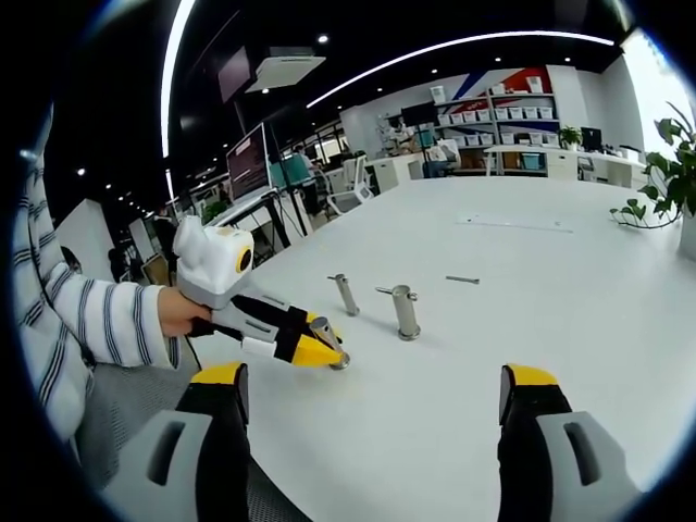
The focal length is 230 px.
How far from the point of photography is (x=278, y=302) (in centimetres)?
24.9

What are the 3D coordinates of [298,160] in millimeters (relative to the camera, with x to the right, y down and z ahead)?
(-542, -893, 1745)

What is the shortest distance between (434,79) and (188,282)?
20.458 feet

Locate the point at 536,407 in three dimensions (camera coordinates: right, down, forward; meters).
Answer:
(0.085, 0.069, 0.072)

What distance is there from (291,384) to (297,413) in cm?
4.4

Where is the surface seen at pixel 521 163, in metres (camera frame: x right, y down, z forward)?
(3.259, -2.114, 3.568)

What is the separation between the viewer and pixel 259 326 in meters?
0.196

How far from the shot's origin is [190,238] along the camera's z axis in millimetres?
154

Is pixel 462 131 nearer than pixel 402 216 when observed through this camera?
No

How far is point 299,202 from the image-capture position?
2215 millimetres

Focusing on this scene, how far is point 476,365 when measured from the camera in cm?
19.5

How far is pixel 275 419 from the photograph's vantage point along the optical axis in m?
0.194

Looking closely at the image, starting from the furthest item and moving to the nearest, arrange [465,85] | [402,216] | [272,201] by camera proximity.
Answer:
[465,85]
[272,201]
[402,216]

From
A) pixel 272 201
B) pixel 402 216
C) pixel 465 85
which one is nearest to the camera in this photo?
pixel 402 216

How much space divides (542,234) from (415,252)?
0.275 meters

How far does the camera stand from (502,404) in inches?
4.06

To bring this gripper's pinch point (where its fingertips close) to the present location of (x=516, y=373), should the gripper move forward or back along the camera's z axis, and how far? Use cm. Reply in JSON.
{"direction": "back", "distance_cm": 2.0}

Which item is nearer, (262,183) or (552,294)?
(552,294)

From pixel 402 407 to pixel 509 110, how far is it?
5433 mm

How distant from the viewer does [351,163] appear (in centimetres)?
330.9

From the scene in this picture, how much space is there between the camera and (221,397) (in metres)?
0.094

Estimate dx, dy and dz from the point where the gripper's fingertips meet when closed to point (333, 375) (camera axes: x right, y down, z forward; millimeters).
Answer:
(-37, 61, 111)

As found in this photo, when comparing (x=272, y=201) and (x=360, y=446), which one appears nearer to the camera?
(x=360, y=446)

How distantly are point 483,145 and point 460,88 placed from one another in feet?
5.043

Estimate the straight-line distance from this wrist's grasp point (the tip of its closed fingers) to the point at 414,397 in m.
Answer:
0.098

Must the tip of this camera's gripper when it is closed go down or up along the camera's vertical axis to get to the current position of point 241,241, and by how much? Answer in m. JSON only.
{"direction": "up", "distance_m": 0.084}

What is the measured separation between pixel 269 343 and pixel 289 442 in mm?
104
